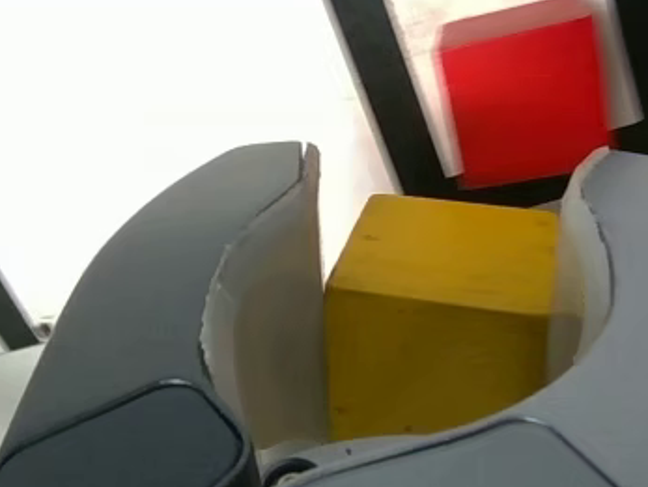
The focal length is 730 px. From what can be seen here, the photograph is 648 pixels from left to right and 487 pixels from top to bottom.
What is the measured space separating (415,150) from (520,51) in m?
0.07

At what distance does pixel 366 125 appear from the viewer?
241mm

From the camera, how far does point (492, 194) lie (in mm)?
243

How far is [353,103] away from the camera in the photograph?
0.782 feet

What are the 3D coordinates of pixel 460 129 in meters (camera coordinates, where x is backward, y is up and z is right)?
(-0.194, 0.030, 0.036)

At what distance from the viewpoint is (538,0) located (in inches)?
8.41

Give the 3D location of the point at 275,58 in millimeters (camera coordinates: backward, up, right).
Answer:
(-237, 61, -16)

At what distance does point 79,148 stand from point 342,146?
9.8 centimetres

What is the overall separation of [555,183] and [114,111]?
0.15 m

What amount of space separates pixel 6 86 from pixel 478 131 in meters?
0.17

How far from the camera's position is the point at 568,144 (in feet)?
0.62

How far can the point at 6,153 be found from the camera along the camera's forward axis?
27.3cm

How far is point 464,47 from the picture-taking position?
0.601 feet

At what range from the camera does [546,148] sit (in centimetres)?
19.1

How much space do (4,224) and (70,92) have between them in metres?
0.07

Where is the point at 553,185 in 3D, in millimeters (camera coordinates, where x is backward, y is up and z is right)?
(-235, 19, 74)

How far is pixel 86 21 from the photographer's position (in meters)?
0.24

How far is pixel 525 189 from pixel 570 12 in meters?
0.07
